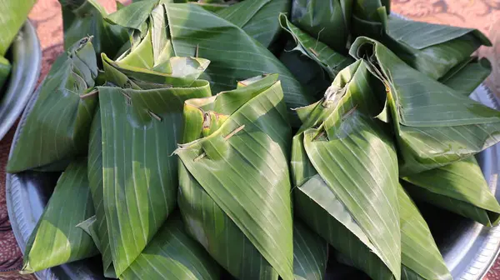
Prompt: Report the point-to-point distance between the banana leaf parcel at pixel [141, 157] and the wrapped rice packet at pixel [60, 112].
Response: 4.2 inches

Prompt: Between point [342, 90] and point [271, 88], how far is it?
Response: 2.1 inches

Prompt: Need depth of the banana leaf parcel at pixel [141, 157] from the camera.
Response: 19.6 inches

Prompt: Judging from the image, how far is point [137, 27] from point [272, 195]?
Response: 6.9 inches

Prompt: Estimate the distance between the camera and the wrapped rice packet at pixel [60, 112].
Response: 22.1 inches

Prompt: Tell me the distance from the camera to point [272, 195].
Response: 19.0 inches

